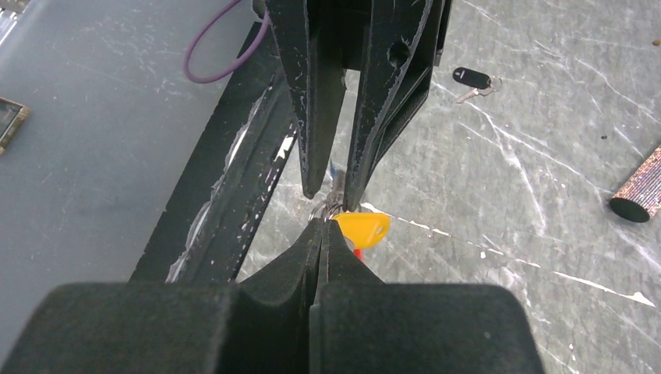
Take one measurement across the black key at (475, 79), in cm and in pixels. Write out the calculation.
True size ≈ 5.0 cm
Endpoints: (453, 72), (490, 84)
Size in the image = √((490 - 453)² + (84 - 72)²) = 39 px
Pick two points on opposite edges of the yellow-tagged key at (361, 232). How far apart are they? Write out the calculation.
True size ≈ 1.8 cm
Endpoints: (361, 213), (361, 248)
Size in the image = 248 - 213 = 35 px
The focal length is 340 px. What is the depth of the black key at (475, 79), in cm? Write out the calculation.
Distance = focal length × true size / size in the image = 340 × 5.0 / 39 = 43.6 cm
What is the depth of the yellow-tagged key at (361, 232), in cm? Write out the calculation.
Distance = focal length × true size / size in the image = 340 × 1.8 / 35 = 17.5 cm
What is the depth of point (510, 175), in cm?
40.2
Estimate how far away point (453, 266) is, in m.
0.378
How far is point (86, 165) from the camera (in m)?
0.449
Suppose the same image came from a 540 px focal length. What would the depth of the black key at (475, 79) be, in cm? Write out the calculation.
Distance = focal length × true size / size in the image = 540 × 5.0 / 39 = 69.2 cm
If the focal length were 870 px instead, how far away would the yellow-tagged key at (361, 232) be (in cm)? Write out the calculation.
Distance = focal length × true size / size in the image = 870 × 1.8 / 35 = 44.7 cm
